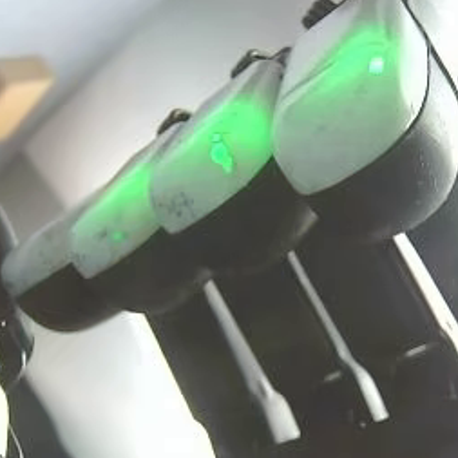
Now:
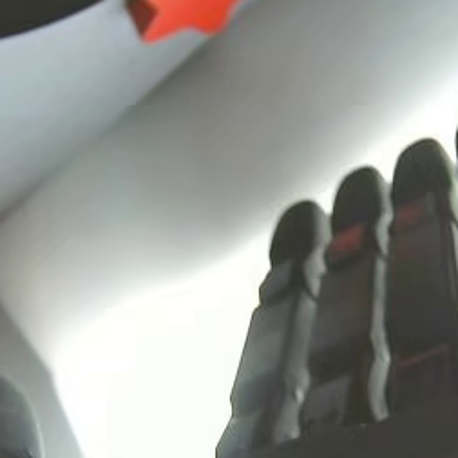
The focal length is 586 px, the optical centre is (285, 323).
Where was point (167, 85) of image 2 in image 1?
out of view
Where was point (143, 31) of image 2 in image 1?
out of view
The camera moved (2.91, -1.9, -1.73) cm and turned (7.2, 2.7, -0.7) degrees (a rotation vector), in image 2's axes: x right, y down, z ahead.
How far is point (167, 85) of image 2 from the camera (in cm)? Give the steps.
In image 1: out of view, so can't triangulate
Estimated depth ≈ 29.9 cm
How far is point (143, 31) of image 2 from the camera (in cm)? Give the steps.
In image 1: out of view, so can't triangulate
Estimated depth ≈ 21.9 cm
